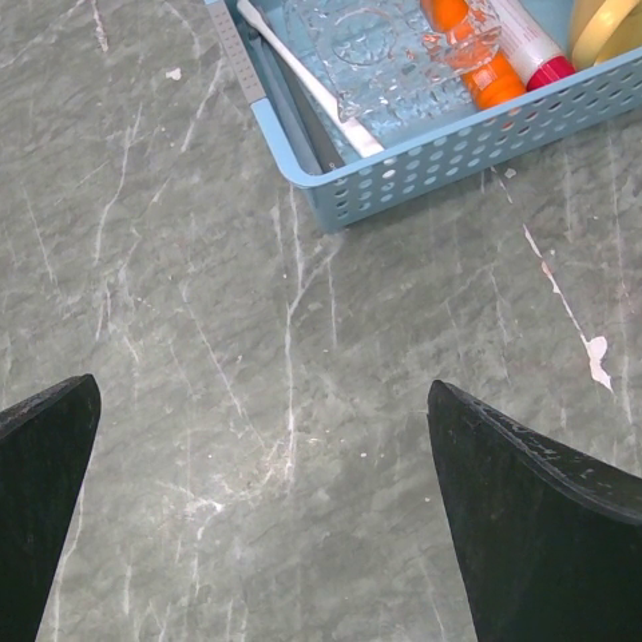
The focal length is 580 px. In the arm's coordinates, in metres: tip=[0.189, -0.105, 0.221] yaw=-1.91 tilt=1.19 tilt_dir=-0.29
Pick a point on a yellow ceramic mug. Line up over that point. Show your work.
Yellow ceramic mug: pixel (610, 32)
Spot straight below the gripper: (314, 456)
Error right in the picture ≈ 0.162 m
Error up in the picture ≈ 0.208 m
Picture right, in the arm's axes = (cos(yaw), sin(yaw)) = (cos(-1.91), sin(-1.91)) = (-0.333, -0.943)
Picture up, in the arm's axes = (-sin(yaw), cos(yaw)) = (0.943, -0.333)
Move = error right * picture right + error up * picture up = 0.162 * (-0.333, -0.943) + 0.208 * (0.943, -0.333) = (0.142, -0.222) m
Goal = tip + move = (0.189, -0.105) + (0.142, -0.222) = (0.331, -0.327) m
Distance to move = sqrt(0.142^2 + (-0.222)^2) = 0.264 m
Lined up to begin with (within 0.02 m)? 0.264 >= 0.02, so no
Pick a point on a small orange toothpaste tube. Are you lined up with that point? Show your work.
Small orange toothpaste tube: pixel (492, 80)
Spot straight below the gripper: (314, 456)
Error right in the picture ≈ 0.119 m
Error up in the picture ≈ 0.236 m
Picture right, in the arm's axes = (cos(yaw), sin(yaw)) = (cos(-1.91), sin(-1.91)) = (-0.333, -0.943)
Picture up, in the arm's axes = (-sin(yaw), cos(yaw)) = (0.943, -0.333)
Move = error right * picture right + error up * picture up = 0.119 * (-0.333, -0.943) + 0.236 * (0.943, -0.333) = (0.183, -0.191) m
Goal = tip + move = (0.189, -0.105) + (0.183, -0.191) = (0.372, -0.296) m
Distance to move = sqrt(0.183^2 + (-0.191)^2) = 0.265 m
Lined up (within 0.02 m)? 0.265 >= 0.02, so no
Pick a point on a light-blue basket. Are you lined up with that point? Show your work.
Light-blue basket: pixel (351, 193)
Spot straight below the gripper: (314, 456)
Error right in the picture ≈ 0.025 m
Error up in the picture ≈ 0.148 m
Picture right, in the arm's axes = (cos(yaw), sin(yaw)) = (cos(-1.91), sin(-1.91)) = (-0.333, -0.943)
Picture up, in the arm's axes = (-sin(yaw), cos(yaw)) = (0.943, -0.333)
Move = error right * picture right + error up * picture up = 0.025 * (-0.333, -0.943) + 0.148 * (0.943, -0.333) = (0.131, -0.073) m
Goal = tip + move = (0.189, -0.105) + (0.131, -0.073) = (0.320, -0.178) m
Distance to move = sqrt(0.131^2 + (-0.073)^2) = 0.150 m
Lined up (within 0.02 m)? 0.150 >= 0.02, so no
